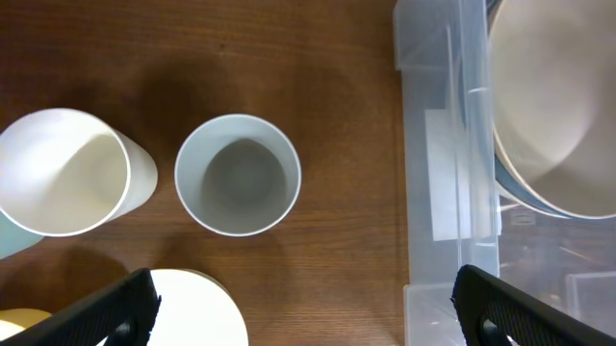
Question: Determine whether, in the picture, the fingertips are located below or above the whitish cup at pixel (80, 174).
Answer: below

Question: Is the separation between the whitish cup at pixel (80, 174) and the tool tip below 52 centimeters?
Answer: yes

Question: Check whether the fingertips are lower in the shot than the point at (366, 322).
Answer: no

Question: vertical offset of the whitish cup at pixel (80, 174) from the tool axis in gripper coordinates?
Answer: 3.5 centimeters down

